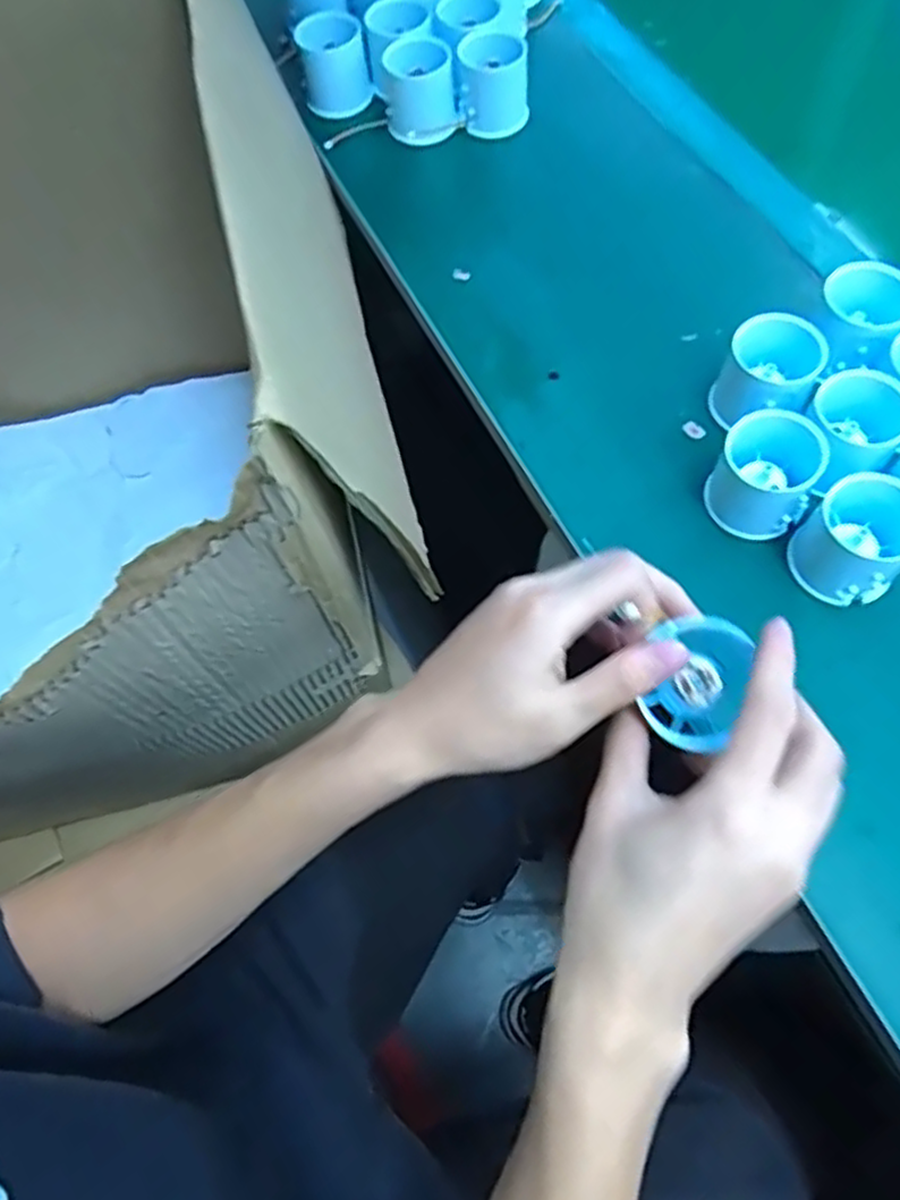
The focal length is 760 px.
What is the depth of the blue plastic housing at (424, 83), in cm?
60.1
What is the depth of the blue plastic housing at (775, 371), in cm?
46.2
